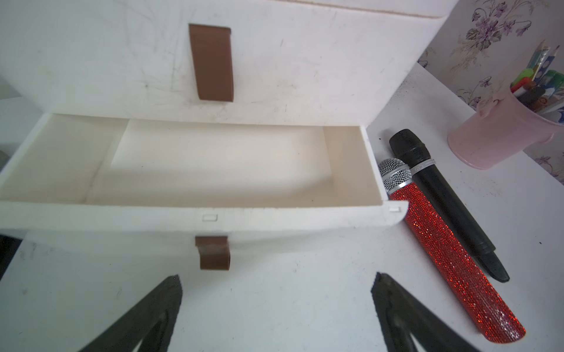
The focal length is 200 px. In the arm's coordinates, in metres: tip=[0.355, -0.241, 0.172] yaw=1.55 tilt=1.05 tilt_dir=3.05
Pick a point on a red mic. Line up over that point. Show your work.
Red mic: at (448, 253)
Where the gripper would land: (263, 300)
Offset right in the picture ≈ 0.236 m
Offset up in the picture ≈ 0.047 m
Picture right, in the arm's axes = (cos(yaw), sin(yaw)) = (cos(1.55), sin(1.55)) = (0.021, 1.000)
Picture up, in the arm's axes = (-sin(yaw), cos(yaw)) = (-1.000, 0.021)
Move = offset right × picture right + offset up × picture up = 0.236 × (0.021, 1.000) + 0.047 × (-1.000, 0.021) = (-0.042, 0.237) m
Goal = tip + move = (0.355, -0.241) + (-0.042, 0.237) = (0.313, -0.004) m
Distance to move = √((-0.042)² + 0.237²) = 0.241 m
Lined up to begin with (within 0.02 m)? 0.241 ≥ 0.02, so no
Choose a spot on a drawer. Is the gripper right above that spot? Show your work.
Drawer: at (274, 213)
Where the gripper would land: (263, 300)
Offset right in the picture ≈ -0.002 m
Offset up in the picture ≈ 0.040 m
Picture right, in the arm's axes = (cos(yaw), sin(yaw)) = (cos(1.55), sin(1.55)) = (0.021, 1.000)
Picture up, in the arm's axes = (-sin(yaw), cos(yaw)) = (-1.000, 0.021)
Move = offset right × picture right + offset up × picture up = -0.002 × (0.021, 1.000) + 0.040 × (-1.000, 0.021) = (-0.040, -0.001) m
Goal = tip + move = (0.355, -0.241) + (-0.040, -0.001) = (0.315, -0.242) m
Distance to move = √((-0.040)² + (-0.001)²) = 0.040 m
Lined up (within 0.02 m)? 0.040 ≥ 0.02, so no
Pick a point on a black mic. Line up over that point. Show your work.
Black mic: at (442, 198)
Where the gripper would land: (263, 300)
Offset right in the picture ≈ 0.263 m
Offset up in the picture ≈ 0.120 m
Picture right, in the arm's axes = (cos(yaw), sin(yaw)) = (cos(1.55), sin(1.55)) = (0.021, 1.000)
Picture up, in the arm's axes = (-sin(yaw), cos(yaw)) = (-1.000, 0.021)
Move = offset right × picture right + offset up × picture up = 0.263 × (0.021, 1.000) + 0.120 × (-1.000, 0.021) = (-0.114, 0.266) m
Goal = tip + move = (0.355, -0.241) + (-0.114, 0.266) = (0.241, 0.025) m
Distance to move = √((-0.114)² + 0.266²) = 0.289 m
Lined up to begin with (within 0.02 m)? 0.289 ≥ 0.02, so no
